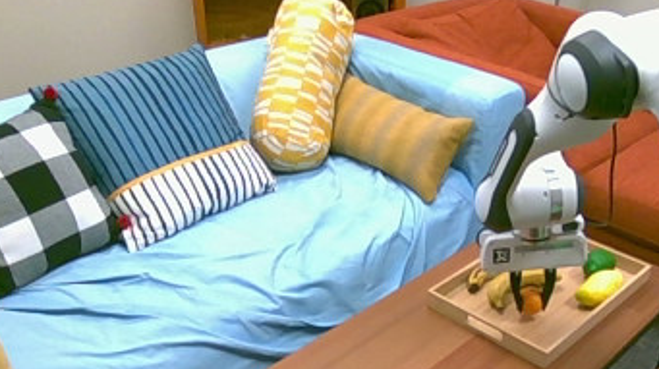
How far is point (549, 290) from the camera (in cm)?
147.2
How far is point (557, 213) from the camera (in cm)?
125.9
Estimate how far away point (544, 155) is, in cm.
113.2
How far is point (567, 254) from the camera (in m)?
1.43
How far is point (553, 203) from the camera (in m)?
1.25
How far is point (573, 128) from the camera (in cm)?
108.0
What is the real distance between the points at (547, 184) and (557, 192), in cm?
2.0
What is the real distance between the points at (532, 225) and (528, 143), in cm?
18.2
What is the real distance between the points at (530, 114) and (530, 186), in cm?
15.9
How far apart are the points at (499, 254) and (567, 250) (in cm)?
12.6
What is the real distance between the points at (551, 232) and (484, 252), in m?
0.13
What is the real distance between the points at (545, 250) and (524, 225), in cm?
17.8
